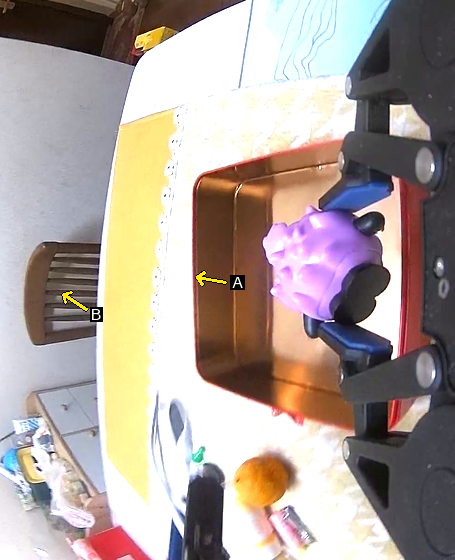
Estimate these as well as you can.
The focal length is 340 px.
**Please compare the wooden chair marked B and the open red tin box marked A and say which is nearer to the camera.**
the open red tin box

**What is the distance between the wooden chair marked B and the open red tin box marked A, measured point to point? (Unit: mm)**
1013 millimetres

